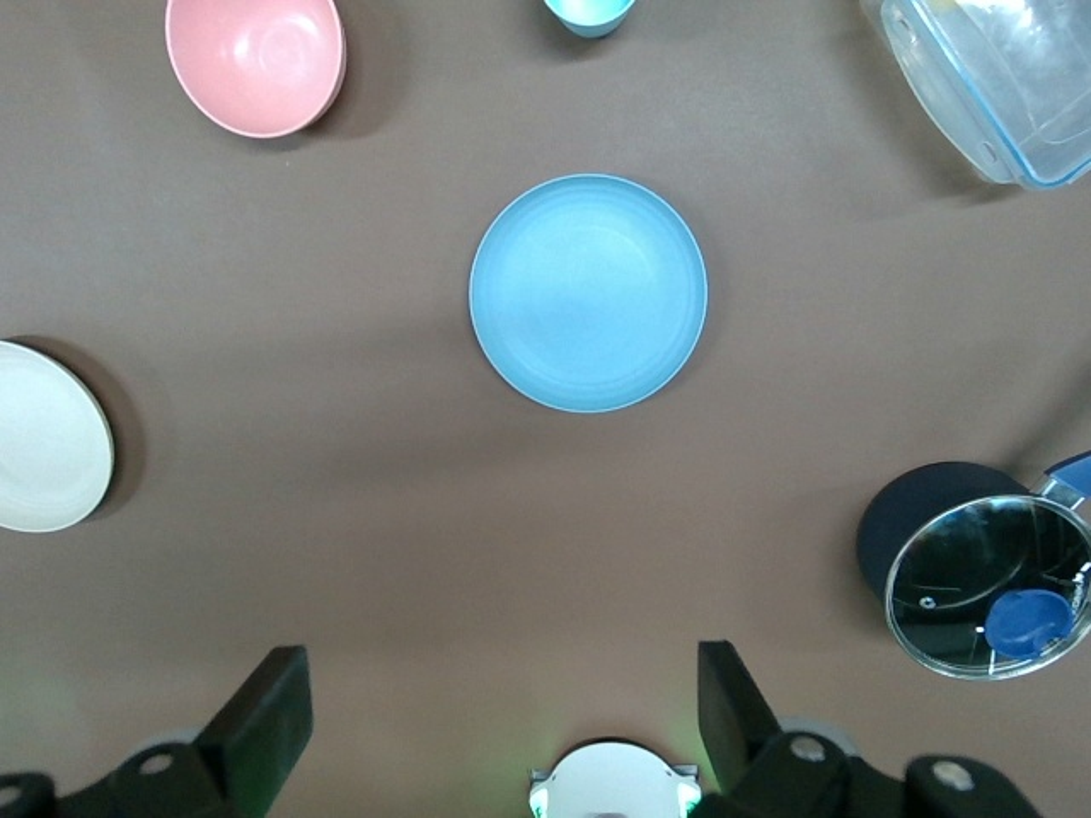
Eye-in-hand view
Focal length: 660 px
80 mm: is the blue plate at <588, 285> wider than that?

yes

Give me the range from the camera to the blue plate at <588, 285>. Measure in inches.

22.2 in

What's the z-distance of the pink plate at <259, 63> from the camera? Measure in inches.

20.9 in

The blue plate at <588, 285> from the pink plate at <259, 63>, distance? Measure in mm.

323 mm

